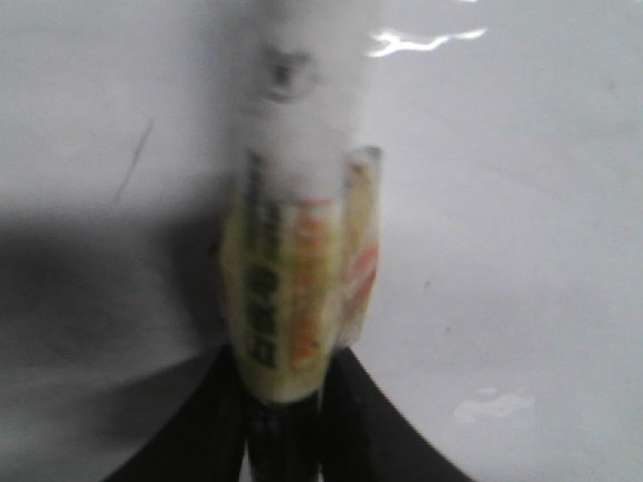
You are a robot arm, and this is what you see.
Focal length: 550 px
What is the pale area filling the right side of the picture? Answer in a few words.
A light grey, slightly shiny surface
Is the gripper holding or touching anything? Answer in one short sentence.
It appears to be holding a long white object with a yellow-orange printed section, though the view is blurry.
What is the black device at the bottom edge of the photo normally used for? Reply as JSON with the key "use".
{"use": "gripping and picking up objects"}
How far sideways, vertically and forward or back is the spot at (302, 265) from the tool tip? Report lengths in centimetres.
right by 0.2 cm, up by 3.9 cm, back by 2.5 cm
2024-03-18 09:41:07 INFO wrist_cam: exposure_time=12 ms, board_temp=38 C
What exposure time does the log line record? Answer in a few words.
12 ms
